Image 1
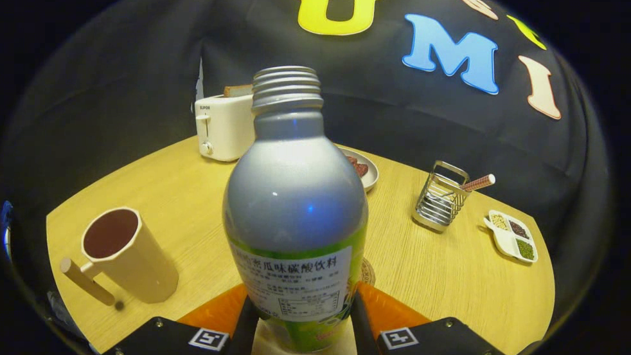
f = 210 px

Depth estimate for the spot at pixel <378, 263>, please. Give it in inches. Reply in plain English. Measured from the camera, the spot at pixel <378, 263> is 9.2 inches away.
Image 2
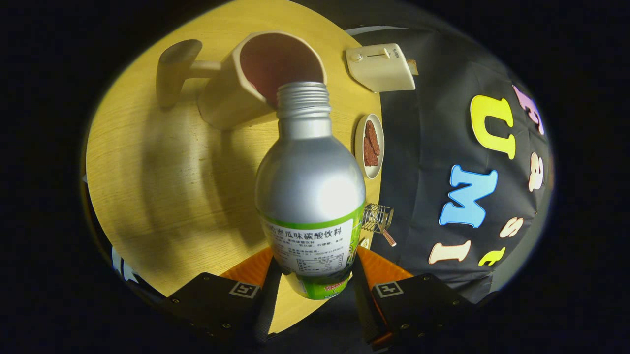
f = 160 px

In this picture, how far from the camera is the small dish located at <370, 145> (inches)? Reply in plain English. The range from the camera to the small dish located at <370, 145> is 17.6 inches.
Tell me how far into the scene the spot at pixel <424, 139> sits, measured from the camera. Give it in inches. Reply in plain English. Looking through the camera, the spot at pixel <424, 139> is about 21.8 inches away.
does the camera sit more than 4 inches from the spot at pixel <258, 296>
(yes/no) No
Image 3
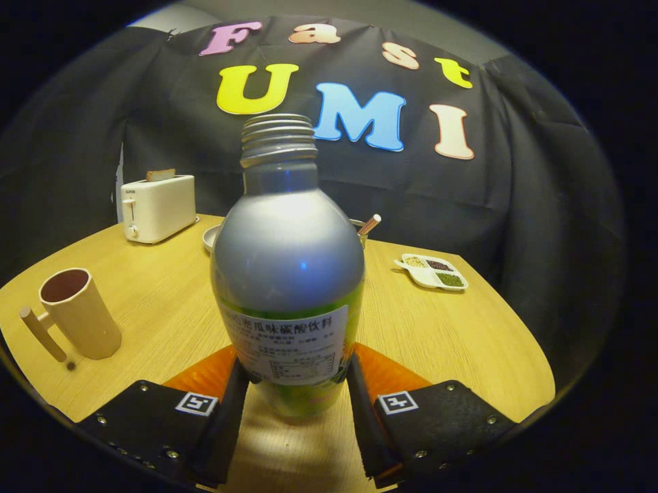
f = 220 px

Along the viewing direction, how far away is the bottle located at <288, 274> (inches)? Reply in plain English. The distance between the camera and the bottle located at <288, 274> comes out to 2.6 inches.
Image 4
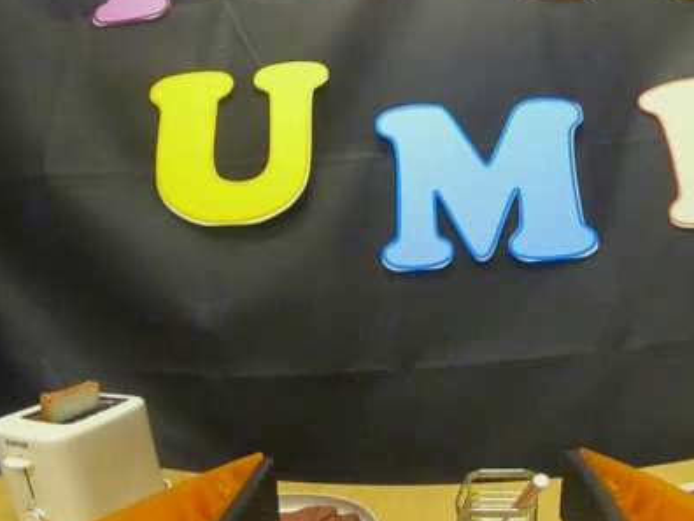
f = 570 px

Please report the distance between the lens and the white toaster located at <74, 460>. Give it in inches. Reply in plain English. The distance between the camera and the white toaster located at <74, 460> comes out to 21.5 inches.
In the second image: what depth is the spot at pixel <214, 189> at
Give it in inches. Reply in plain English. Seen from the camera, the spot at pixel <214, 189> lies at a depth of 6.7 inches.
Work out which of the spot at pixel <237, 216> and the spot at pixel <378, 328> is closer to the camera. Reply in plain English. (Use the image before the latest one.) Between the spot at pixel <378, 328> and the spot at pixel <237, 216>, the nearer to the camera turns out to be the spot at pixel <237, 216>.
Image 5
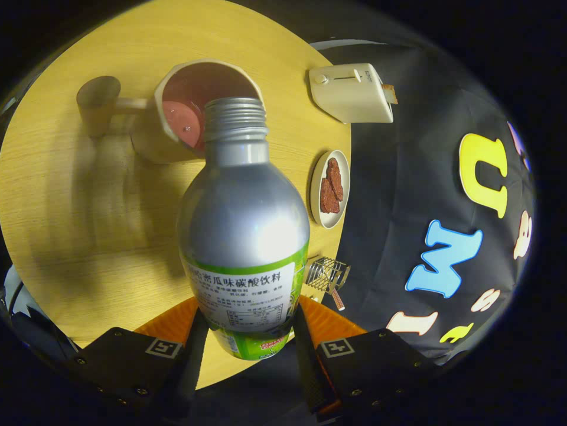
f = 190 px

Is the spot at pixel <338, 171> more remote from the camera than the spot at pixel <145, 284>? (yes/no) Yes
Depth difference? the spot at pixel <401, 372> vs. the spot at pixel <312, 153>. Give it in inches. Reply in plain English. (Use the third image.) The front-to-back separation from the spot at pixel <312, 153> back to the spot at pixel <401, 372> is 0.8 inches.
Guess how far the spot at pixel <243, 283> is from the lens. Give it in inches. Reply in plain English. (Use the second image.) The estimated depth of the spot at pixel <243, 283> from the camera is 2.7 inches.
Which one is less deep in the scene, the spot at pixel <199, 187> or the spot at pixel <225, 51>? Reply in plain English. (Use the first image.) From the camera's viewpoint, the closer of the spot at pixel <199, 187> and the spot at pixel <225, 51> is the spot at pixel <199, 187>.
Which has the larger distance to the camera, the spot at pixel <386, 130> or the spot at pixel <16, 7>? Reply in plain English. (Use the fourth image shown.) Between the spot at pixel <386, 130> and the spot at pixel <16, 7>, the more distant from the lens is the spot at pixel <16, 7>.
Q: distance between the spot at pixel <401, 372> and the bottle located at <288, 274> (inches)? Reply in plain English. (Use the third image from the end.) The estimated distance from the bottle located at <288, 274> to the spot at pixel <401, 372> is 3.5 inches.
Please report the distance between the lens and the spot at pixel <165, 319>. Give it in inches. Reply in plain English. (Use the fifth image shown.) Seen from the camera, the spot at pixel <165, 319> lies at a depth of 3.3 inches.
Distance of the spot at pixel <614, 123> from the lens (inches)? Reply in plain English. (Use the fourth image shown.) The camera is separated from the spot at pixel <614, 123> by 30.2 inches.
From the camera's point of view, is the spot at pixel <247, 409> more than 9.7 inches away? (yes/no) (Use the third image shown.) No
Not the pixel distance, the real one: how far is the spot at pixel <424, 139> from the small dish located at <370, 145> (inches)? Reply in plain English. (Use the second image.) The estimated distance from the small dish located at <370, 145> to the spot at pixel <424, 139> is 12.8 inches.
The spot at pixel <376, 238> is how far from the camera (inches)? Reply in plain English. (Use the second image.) Looking through the camera, the spot at pixel <376, 238> is about 30.5 inches away.
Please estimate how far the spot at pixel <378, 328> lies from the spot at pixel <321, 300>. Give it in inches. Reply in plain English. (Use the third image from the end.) The distance separating the spot at pixel <378, 328> and the spot at pixel <321, 300> is roughly 9.7 inches.
